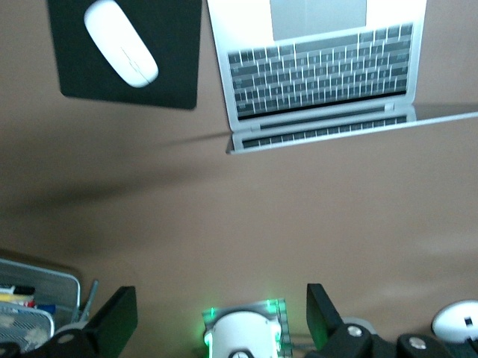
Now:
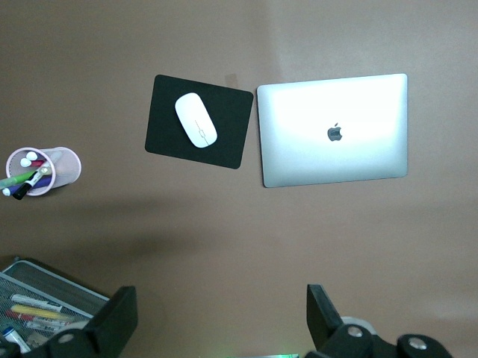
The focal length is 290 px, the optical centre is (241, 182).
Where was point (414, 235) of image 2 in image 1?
[415, 172]
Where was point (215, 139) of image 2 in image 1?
[156, 74]
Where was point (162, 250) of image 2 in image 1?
[118, 216]
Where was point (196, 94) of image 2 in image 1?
[113, 2]
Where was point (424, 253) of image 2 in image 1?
[424, 190]
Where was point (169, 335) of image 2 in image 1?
[146, 296]
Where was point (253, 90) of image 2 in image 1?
out of view
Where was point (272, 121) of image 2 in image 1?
[232, 38]
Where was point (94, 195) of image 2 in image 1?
[12, 161]
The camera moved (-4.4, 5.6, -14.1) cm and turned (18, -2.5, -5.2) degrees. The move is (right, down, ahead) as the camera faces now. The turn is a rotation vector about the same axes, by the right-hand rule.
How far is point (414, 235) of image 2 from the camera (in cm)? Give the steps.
Match in image 1: (415, 172)
Lens distortion: small
With the camera's turn undone = (415, 172) rotated by (-18, 2.5, 5.2) degrees = (438, 284)
Disparity in y = 284 - 235 = 49 px
Pixels from centre = 284 - 182 = 102 px
Depth = (focal length * move down - pixels from centre * move ahead) / disparity = (290 * 5.6 - 102 * (-14.1)) / 49 = (1624 - (-1438.2)) / 49 = 3062.2 / 49 = 62.5 cm
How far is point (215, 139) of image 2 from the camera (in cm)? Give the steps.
Match in image 1: (156, 74)
Lens distortion: small
With the camera's turn undone = (156, 74) rotated by (-18, 2.5, 5.2) degrees = (180, 164)
Disparity in x = 180 - 215 = -35 px
Pixels from centre = 180 - 241 = -61 px
Depth = (focal length * move right - pixels from centre * move ahead) / disparity = (290 * (-4.4) - (-61) * (-14.1)) / (-35) = (-1276 - 860.1) / (-35) = -2136.1 / (-35) = 61.0 cm
